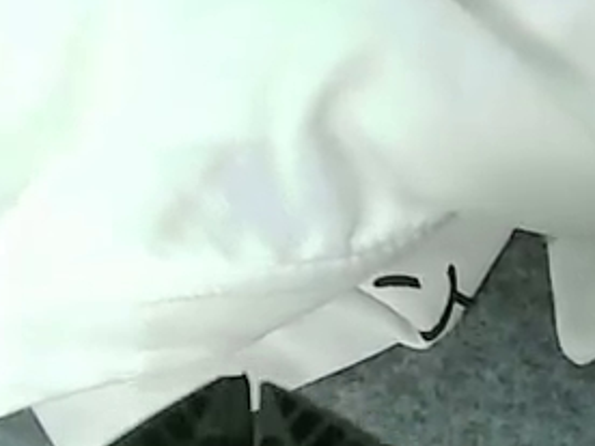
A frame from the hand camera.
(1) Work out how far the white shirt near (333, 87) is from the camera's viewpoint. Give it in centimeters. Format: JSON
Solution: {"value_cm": 17.5}
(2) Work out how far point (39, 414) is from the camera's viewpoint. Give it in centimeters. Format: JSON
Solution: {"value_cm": 22.1}
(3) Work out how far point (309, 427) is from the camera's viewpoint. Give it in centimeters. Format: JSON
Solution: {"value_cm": 12.2}
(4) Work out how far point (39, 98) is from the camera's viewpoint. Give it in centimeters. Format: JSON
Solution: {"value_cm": 21.8}
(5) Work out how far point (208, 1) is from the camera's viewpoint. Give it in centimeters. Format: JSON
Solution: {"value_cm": 19.2}
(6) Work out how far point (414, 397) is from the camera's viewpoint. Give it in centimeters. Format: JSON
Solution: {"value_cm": 22.3}
